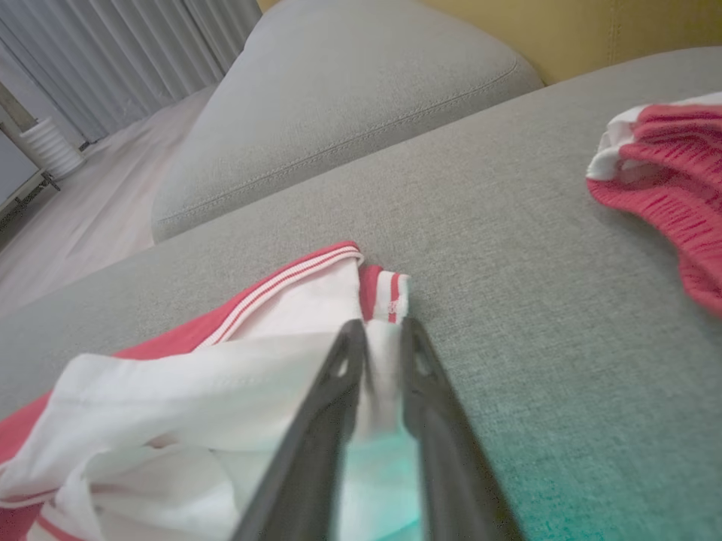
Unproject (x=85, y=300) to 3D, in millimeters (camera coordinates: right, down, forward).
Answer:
(-213, 24, 291)

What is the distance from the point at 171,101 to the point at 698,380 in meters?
3.909

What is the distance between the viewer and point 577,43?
0.408 m

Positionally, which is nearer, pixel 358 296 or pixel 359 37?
pixel 358 296

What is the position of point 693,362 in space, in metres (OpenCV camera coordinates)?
(0.101, 0.028, 0.104)

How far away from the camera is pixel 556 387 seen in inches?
4.44

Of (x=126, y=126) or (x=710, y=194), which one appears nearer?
(x=710, y=194)

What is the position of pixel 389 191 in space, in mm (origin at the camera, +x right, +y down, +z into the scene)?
(18, -50, 239)

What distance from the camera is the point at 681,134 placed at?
124 mm

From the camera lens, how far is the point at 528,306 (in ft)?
0.451

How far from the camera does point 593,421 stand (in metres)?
0.102

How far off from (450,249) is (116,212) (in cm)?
193.9

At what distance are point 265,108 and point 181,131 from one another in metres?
2.197

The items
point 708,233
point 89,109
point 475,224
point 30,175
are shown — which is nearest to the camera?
point 708,233

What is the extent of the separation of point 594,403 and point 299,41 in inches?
36.86

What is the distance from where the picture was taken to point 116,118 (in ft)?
10.935

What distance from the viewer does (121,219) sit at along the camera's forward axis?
163.7cm

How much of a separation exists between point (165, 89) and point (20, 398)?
12.142 ft

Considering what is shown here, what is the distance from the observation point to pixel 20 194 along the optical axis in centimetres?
230.9

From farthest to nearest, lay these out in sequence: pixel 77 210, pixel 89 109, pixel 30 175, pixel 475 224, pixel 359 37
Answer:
pixel 89 109
pixel 30 175
pixel 77 210
pixel 359 37
pixel 475 224

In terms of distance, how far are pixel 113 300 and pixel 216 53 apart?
348.1 cm

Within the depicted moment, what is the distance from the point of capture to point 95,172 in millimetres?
2548

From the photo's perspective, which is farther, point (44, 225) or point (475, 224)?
point (44, 225)
